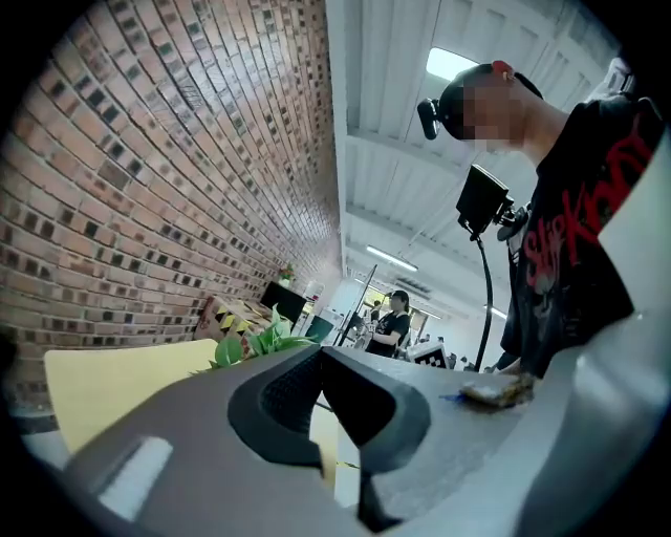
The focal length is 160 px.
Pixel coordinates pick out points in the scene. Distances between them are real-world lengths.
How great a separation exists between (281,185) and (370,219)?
2104mm

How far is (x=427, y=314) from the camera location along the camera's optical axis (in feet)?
12.53

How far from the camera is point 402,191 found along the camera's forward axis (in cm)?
205.0

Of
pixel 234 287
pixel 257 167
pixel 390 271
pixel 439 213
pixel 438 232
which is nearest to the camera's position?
pixel 257 167

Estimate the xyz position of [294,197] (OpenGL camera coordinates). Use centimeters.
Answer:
(-35.2, 57.2, -121.9)

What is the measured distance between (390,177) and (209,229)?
214.1 cm

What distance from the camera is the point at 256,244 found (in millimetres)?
1051

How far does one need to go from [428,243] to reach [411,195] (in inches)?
40.71

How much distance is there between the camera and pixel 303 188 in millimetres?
1271

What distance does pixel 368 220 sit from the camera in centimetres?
283.0

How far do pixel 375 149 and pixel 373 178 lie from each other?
0.60 m

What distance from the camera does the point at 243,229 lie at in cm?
87.8

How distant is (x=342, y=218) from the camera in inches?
103.00

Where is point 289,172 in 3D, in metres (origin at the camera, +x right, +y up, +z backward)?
(-0.339, 0.685, -1.023)

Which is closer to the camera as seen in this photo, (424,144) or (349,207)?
(424,144)

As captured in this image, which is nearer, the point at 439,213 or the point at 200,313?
the point at 200,313

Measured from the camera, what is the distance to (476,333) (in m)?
3.42

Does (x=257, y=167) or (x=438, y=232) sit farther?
(x=438, y=232)

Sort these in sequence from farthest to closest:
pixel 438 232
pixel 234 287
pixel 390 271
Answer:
pixel 390 271, pixel 438 232, pixel 234 287

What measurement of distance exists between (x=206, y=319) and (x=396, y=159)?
232.0 centimetres

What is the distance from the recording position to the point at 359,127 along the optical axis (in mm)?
1470

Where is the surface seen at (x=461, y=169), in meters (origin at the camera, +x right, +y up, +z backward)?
(1.371, 1.074, -1.306)

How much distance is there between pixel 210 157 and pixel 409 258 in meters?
3.71
